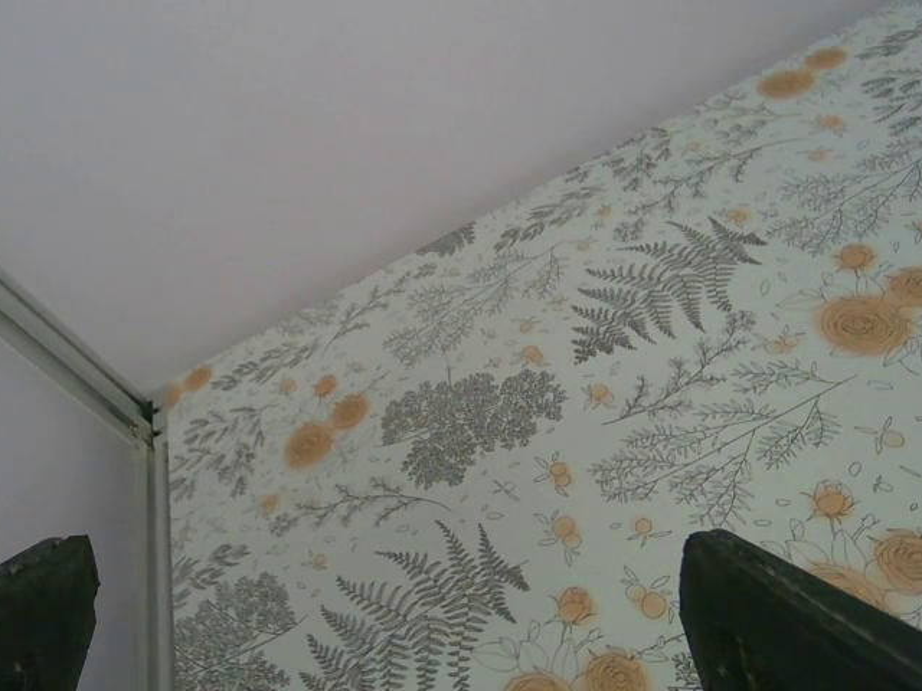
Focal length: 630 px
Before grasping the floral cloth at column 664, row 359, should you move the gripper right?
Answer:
Yes
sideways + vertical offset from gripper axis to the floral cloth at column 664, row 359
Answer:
Right 0.182 m, down 0.106 m
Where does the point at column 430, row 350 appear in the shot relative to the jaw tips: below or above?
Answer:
Above
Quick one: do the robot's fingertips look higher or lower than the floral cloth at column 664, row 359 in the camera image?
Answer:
Lower
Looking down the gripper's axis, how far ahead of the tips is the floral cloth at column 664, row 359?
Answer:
About 0.289 m
